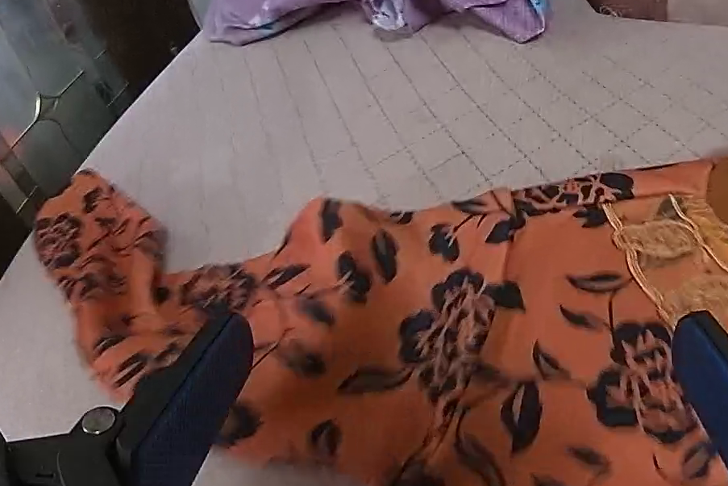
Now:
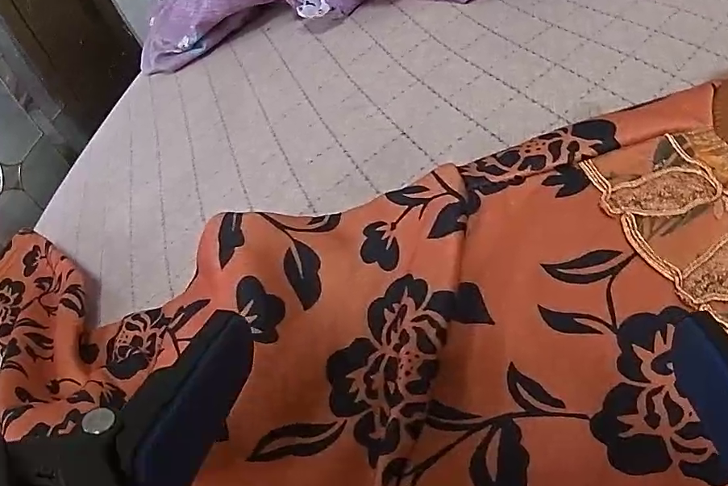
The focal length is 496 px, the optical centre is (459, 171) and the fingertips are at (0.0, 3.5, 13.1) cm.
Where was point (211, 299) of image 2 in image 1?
[311, 266]
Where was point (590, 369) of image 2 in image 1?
[591, 354]
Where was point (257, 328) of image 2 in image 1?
[354, 291]
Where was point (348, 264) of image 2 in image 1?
[418, 252]
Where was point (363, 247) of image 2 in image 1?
[430, 241]
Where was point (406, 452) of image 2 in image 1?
[459, 394]
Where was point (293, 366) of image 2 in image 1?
[375, 324]
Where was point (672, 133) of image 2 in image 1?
[674, 194]
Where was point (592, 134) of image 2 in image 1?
[614, 184]
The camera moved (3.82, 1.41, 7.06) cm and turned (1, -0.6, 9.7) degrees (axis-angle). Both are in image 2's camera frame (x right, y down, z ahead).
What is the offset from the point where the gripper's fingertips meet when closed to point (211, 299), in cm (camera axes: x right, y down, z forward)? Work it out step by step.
Same point in image 1: (311, 266)
Lens distortion: too large to triangulate
Depth ≈ 18.7 cm
Right of the camera ≈ -10.5 cm
Down from the camera ≈ 5.5 cm
From the fingertips = (right, down, depth) − fingertips = (-10.5, 5.5, 18.7) − (0.0, 3.5, 13.1) = (-10.5, 2.0, 5.6) cm
Is that point where the fingertips would close? no
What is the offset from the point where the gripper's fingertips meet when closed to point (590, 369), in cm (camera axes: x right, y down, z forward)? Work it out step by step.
Same point in image 1: (591, 354)
Lens distortion: too large to triangulate
Depth ≈ 16.0 cm
Right of the camera ≈ 4.6 cm
Down from the camera ≈ 7.0 cm
From the fingertips = (right, down, depth) − fingertips = (4.6, 7.0, 16.0) − (0.0, 3.5, 13.1) = (4.6, 3.5, 2.9) cm
Is that point where the fingertips would close? no
